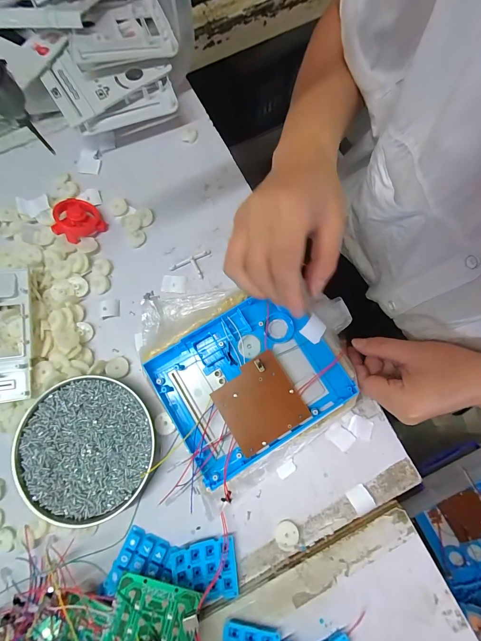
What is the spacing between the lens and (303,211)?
0.640ft

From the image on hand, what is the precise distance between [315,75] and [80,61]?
26.0 centimetres

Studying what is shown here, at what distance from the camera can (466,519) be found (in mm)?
533

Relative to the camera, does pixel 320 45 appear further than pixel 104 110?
No

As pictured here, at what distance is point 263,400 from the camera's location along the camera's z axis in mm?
278

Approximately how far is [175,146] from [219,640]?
534 mm

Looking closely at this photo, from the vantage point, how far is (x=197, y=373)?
0.953 feet

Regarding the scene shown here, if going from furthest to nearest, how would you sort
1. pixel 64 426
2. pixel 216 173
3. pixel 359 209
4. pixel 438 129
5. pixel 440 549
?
1. pixel 440 549
2. pixel 216 173
3. pixel 359 209
4. pixel 64 426
5. pixel 438 129

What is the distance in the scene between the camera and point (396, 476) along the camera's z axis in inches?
11.70

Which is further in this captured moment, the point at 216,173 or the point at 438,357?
the point at 216,173

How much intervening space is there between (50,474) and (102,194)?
322 millimetres

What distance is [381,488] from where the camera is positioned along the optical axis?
0.969 ft

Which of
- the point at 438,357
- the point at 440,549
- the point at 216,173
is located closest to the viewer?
the point at 438,357

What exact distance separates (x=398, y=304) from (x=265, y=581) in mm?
300

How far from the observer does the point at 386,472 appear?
299 millimetres

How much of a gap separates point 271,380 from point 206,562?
184 mm

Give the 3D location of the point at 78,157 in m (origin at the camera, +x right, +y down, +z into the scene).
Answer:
(-0.213, -0.214, 0.380)

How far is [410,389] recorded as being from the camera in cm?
25.7

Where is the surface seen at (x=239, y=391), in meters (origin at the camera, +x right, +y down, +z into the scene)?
(-0.001, 0.069, 0.279)

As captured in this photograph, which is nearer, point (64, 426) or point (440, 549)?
point (64, 426)

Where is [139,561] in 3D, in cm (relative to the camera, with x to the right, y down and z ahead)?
(-9.6, 22.9, 27.5)

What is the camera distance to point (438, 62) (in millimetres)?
203

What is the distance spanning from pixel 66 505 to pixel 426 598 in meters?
0.350
